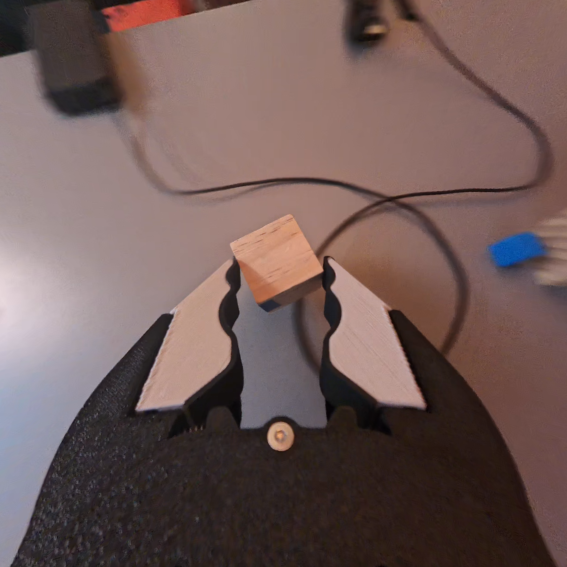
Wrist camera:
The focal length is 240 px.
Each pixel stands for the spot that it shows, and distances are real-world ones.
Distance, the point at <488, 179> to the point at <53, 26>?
roughly 44.5 cm
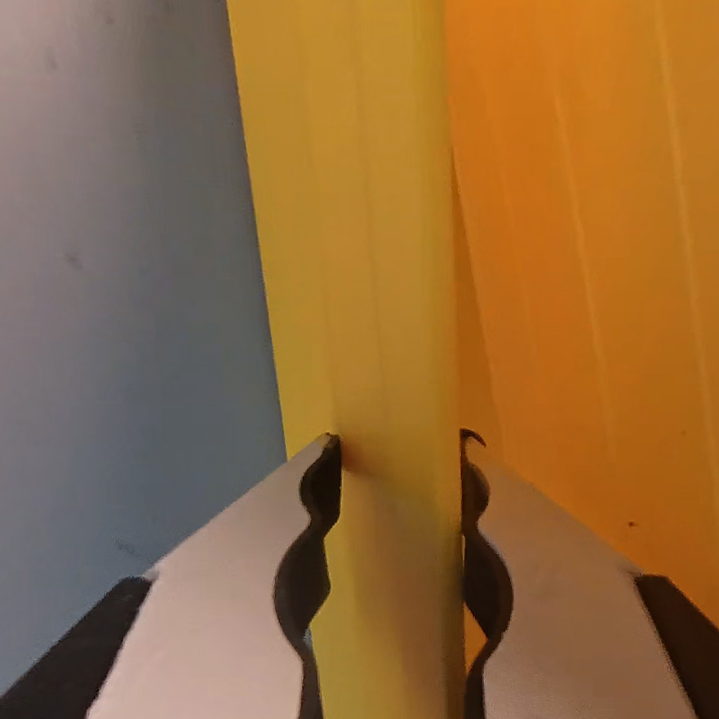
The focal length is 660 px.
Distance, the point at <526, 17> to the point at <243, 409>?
roughly 11.4 cm
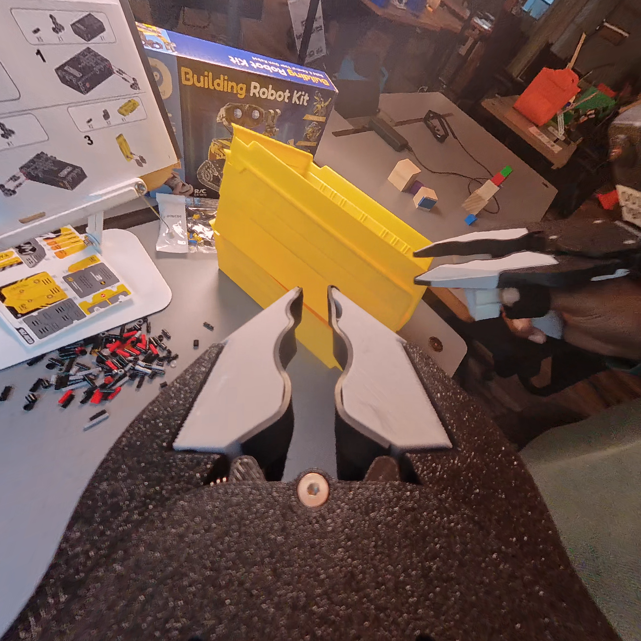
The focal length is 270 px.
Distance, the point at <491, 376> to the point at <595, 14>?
roughly 651.3 cm
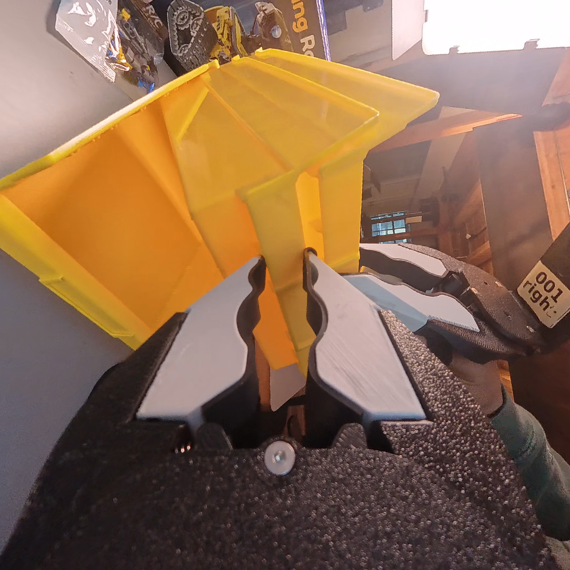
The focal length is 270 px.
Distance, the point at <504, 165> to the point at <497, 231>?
roughly 85.5 cm
